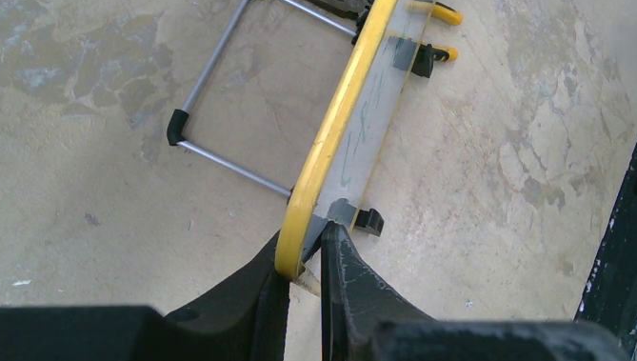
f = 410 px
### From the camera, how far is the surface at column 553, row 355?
Around 3.2 centimeters

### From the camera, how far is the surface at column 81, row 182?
Around 28.1 centimeters

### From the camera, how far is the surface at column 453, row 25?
Around 37.8 centimeters

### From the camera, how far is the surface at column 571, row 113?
Around 39.5 centimeters

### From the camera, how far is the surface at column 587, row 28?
Around 42.2 centimeters

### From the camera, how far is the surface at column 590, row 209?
Around 37.9 centimeters

